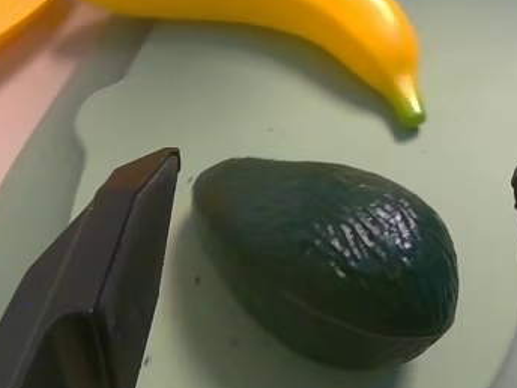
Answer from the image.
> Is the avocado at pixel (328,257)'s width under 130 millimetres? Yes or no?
Yes
